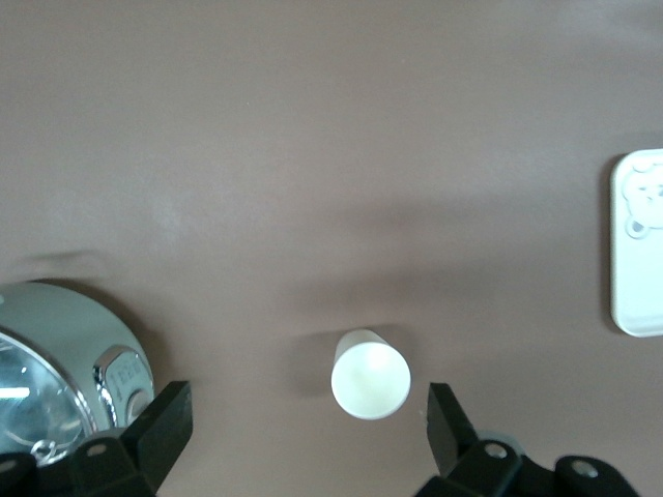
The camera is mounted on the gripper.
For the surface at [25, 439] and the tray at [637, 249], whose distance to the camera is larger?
The tray at [637, 249], by depth.
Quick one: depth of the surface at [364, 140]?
It's roughly 0.447 metres from the lens.
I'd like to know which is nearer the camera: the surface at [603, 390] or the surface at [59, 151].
The surface at [59, 151] is closer to the camera.
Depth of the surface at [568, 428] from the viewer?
0.500 metres.
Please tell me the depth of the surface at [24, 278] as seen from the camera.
I'd say 0.435 metres.
